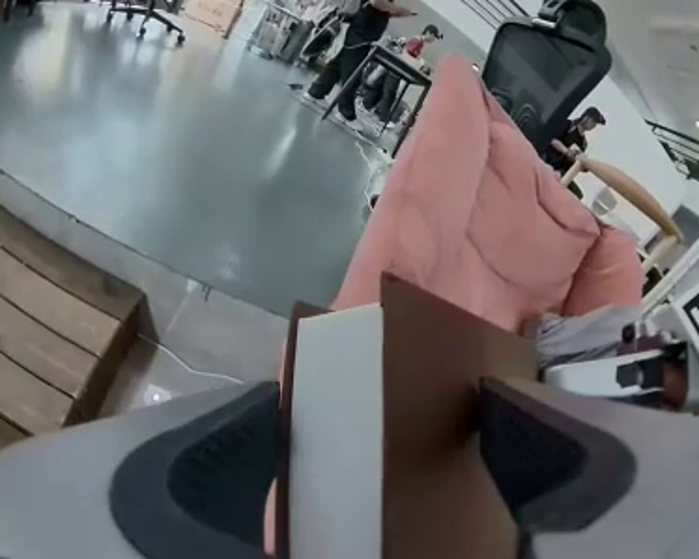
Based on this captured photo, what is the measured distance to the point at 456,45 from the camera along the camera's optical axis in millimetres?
4412

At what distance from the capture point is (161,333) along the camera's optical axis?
616 mm

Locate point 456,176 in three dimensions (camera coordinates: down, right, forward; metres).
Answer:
(-0.110, 0.115, 0.276)

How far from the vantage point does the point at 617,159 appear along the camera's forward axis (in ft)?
9.88

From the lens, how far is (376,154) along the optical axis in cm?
205.4

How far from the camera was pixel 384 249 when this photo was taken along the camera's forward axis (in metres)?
0.22

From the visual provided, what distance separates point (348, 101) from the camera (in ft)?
7.27

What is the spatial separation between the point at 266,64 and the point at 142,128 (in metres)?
2.70

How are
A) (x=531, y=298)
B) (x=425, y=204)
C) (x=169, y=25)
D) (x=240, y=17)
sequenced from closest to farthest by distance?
(x=425, y=204) < (x=531, y=298) < (x=169, y=25) < (x=240, y=17)

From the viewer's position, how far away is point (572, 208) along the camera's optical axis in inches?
16.21

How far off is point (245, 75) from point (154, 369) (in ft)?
7.63

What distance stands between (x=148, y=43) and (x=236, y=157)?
4.994 feet

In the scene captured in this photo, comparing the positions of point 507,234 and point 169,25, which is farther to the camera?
point 169,25

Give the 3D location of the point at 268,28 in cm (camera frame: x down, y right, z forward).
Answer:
(-333.8, -120.9, 292.8)

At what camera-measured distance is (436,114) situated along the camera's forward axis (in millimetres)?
269

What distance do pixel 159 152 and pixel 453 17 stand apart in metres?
5.98

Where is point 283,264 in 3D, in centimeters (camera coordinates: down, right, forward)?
(-3.7, -17.4, 73.9)

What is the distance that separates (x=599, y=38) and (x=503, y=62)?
14.97 inches

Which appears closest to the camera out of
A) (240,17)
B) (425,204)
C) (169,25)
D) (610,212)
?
(425,204)

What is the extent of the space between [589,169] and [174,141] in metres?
1.36

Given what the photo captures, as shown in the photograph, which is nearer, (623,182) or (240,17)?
(623,182)

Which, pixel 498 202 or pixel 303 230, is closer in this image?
pixel 498 202

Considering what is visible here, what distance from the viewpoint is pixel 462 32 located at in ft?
12.99
